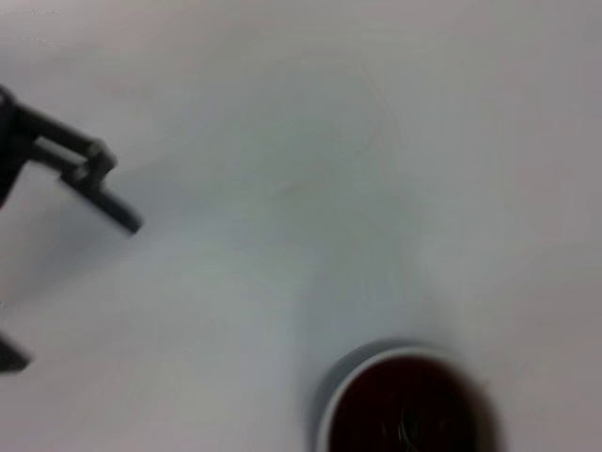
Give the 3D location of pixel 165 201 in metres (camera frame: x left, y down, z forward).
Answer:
(0.087, -0.016, 0.348)

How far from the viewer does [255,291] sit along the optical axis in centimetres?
33.2

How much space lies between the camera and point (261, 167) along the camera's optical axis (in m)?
0.352

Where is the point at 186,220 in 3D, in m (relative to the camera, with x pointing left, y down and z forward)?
(0.073, -0.004, 0.345)

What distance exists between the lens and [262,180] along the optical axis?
350mm

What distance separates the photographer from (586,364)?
0.317 m

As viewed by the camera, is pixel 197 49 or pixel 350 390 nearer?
pixel 350 390

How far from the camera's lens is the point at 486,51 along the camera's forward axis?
0.369 metres

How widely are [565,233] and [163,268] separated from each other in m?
0.237

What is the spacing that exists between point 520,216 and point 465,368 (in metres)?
0.096

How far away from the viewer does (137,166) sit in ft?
1.164

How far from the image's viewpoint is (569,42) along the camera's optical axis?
0.368m

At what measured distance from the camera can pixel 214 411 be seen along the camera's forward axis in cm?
31.5

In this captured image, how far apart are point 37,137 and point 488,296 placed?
9.67 inches

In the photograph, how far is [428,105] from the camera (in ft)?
1.182

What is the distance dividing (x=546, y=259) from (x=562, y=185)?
47 mm

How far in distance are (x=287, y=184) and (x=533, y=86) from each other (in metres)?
0.167

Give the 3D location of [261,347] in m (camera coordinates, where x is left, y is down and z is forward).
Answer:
(0.026, 0.068, 0.324)

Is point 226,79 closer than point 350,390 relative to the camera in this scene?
No

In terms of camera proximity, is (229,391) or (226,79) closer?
(229,391)

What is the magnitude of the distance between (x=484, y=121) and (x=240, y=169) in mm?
155
